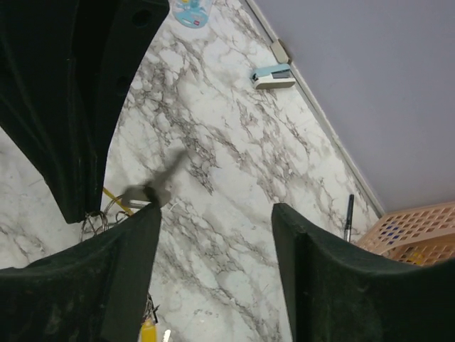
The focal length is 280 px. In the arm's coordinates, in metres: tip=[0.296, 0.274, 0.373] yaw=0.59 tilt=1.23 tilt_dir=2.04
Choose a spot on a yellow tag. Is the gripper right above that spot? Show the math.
Yellow tag: at (149, 329)
Where the gripper would land: (150, 249)
Gap right in the picture ≈ 0.007 m
Gap up in the picture ≈ -0.120 m
Picture right, in the arm's axes = (cos(yaw), sin(yaw)) = (cos(0.59), sin(0.59)) = (0.831, 0.556)
Picture up, in the arm's axes = (-sin(yaw), cos(yaw)) = (-0.556, 0.831)
Move = gap right × picture right + gap up × picture up = 0.007 × (0.831, 0.556) + (-0.120) × (-0.556, 0.831) = (0.073, -0.096) m
New position = tip + move = (0.296, 0.274) + (0.073, -0.096) = (0.369, 0.178) m
Distance to move = √(0.073² + (-0.096)²) = 0.121 m
Lined up (within 0.02 m)? 0.121 ≥ 0.02, so no
